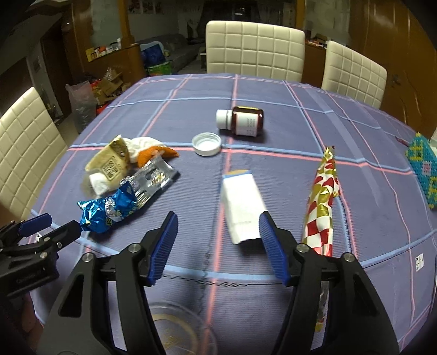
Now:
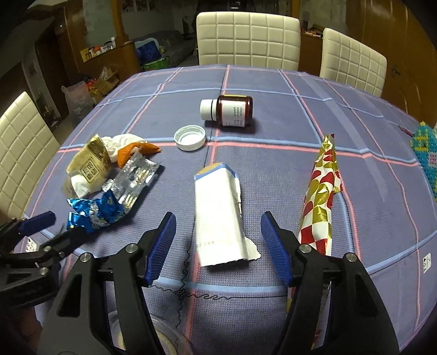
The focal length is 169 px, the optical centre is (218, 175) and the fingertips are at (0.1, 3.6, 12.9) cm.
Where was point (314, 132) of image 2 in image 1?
[317, 143]
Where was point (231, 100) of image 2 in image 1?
[245, 112]
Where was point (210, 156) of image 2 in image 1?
[225, 162]
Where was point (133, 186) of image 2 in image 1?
[148, 185]
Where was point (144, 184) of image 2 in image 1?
[159, 187]
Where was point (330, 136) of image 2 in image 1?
[331, 148]
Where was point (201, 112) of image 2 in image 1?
[216, 121]
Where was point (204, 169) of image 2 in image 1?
[231, 172]
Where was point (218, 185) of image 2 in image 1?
[245, 187]
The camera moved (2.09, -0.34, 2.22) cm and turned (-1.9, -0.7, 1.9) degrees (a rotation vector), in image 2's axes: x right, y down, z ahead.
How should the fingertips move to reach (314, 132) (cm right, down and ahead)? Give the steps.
In image 1: (317, 143)
Lens distortion: too large to triangulate
Depth: about 22.2 cm
Right of the camera: about 14.8 cm
Down from the camera: about -6.6 cm
Offset = (right, down, depth) - fingertips = (14.8, -6.6, 22.2) - (0.1, 3.6, 12.9) = (14.7, -10.2, 9.3) cm
If I closed now, would that point be between the fingertips? no
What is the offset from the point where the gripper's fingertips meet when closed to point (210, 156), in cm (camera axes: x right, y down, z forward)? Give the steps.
In image 1: (225, 162)
Lens distortion: small
With the camera's turn undone = (225, 162) rotated by (1.9, 0.7, -1.9) degrees = (227, 156)
Disparity in x = 227 - 210 = 17 px
Pixels from centre = 227 - 218 = 9 px
Depth = (focal length * move right - pixels from centre * move ahead) / disparity = (169 * 2.09 - 9 * 2.22) / 17 = (353.21 - 19.98) / 17 = 333.23 / 17 = 19.6 cm
Right of the camera = (x - centre x) * depth / focal length = (210 - 218) * 19.6 / 169 = -0.9 cm
Down from the camera = (y - centre y) * depth / focal length = (156 - 175) * 19.6 / 169 = -2.2 cm
Offset = (right, down, depth) - fingertips = (-0.9, -2.2, 19.6) - (0.1, 3.6, 12.9) = (-1.0, -5.8, 6.7) cm
If I closed now, would that point be between the fingertips? no
